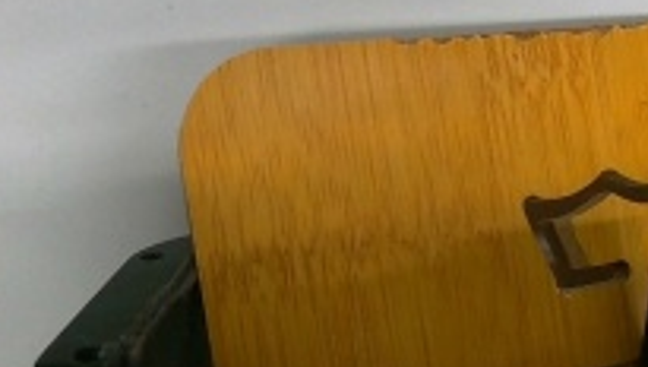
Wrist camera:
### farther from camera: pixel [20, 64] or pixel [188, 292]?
When pixel [20, 64] and pixel [188, 292] are compared by camera distance, the farther is pixel [20, 64].

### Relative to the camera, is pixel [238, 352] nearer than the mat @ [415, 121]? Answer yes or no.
yes

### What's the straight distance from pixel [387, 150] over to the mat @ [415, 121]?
The mat @ [415, 121] lies at a distance from pixel [387, 150] of about 0.7 cm.

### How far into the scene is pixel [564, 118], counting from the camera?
Pixel [564, 118] lies at roughly 11.3 cm from the camera.

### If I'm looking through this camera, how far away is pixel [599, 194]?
In this image, the depth of pixel [599, 194] is roughly 11.2 cm.

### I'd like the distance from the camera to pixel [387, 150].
Pixel [387, 150] appears at a camera distance of 11.0 cm.

